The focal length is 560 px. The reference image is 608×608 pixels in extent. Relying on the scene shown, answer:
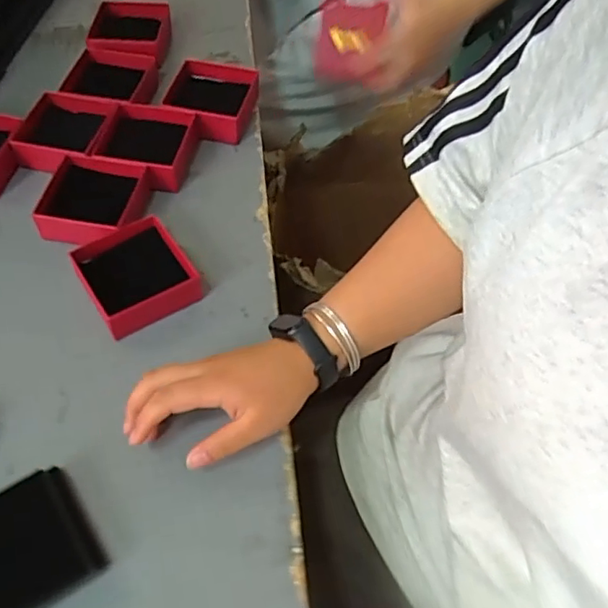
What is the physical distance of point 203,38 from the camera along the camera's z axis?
29.69 inches

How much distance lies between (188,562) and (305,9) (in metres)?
1.02

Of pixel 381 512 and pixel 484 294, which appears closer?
pixel 484 294

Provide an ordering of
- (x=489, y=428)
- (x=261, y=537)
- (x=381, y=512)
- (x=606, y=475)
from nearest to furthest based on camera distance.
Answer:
(x=606, y=475) < (x=489, y=428) < (x=261, y=537) < (x=381, y=512)

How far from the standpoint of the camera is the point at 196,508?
0.39 metres

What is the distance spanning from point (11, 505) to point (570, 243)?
36.1 centimetres

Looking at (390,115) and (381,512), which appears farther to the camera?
(390,115)

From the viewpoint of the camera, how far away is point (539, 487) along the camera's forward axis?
0.27 metres

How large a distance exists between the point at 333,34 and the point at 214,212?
0.39 metres

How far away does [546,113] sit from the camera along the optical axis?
277 millimetres

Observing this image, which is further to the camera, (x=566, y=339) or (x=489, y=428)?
(x=489, y=428)

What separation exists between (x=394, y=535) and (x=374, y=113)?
2.278 ft

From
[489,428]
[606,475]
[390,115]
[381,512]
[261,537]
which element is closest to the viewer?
[606,475]

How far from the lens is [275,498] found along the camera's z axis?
402 mm

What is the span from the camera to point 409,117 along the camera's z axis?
975 mm

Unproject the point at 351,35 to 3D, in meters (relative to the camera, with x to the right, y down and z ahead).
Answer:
(0.049, -0.354, 0.818)

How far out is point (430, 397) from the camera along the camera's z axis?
18.85 inches

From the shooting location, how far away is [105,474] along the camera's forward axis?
389mm

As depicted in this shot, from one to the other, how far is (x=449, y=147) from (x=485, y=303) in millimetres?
151

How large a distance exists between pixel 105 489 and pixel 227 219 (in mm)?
296

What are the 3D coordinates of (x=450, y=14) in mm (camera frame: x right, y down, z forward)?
(175, -367, 815)

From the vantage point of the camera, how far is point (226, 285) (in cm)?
50.8

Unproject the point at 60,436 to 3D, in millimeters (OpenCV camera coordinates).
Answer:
(-194, 106, 405)
